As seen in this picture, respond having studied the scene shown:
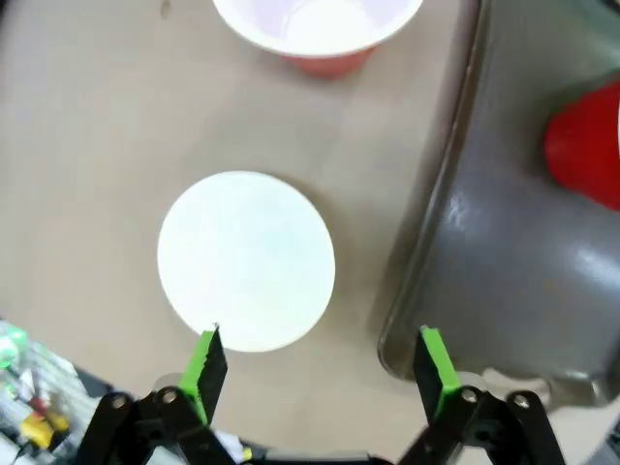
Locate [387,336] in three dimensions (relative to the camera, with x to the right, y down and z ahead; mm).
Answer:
(52, 65, 228)

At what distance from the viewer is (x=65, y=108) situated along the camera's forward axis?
0.242m

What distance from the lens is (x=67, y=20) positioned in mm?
224

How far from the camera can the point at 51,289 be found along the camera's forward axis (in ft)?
0.921

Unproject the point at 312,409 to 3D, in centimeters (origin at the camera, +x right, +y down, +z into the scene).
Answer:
(0.1, 14.6, 27.9)

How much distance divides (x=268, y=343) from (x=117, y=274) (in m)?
0.153

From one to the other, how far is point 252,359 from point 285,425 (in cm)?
7.5

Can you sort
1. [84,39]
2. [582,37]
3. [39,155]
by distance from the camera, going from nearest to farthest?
[582,37], [84,39], [39,155]

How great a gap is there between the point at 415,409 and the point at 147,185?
289 millimetres

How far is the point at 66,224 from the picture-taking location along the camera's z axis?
26.4 centimetres

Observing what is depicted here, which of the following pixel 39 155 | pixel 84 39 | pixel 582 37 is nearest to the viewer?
pixel 582 37

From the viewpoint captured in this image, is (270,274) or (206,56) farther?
(206,56)

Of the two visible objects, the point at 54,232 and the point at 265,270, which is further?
the point at 54,232

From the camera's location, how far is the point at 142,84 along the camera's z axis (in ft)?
0.765

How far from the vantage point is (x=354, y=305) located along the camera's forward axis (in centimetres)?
25.5

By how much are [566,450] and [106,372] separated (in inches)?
20.41

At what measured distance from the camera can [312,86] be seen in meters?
0.225

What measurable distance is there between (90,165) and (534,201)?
1.156ft

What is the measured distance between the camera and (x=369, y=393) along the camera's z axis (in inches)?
10.69

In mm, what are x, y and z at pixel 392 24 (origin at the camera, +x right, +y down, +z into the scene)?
(32, -85, 118)

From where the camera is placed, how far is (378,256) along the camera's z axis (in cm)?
24.6

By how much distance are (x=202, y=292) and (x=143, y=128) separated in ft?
0.448

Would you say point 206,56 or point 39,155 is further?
point 39,155
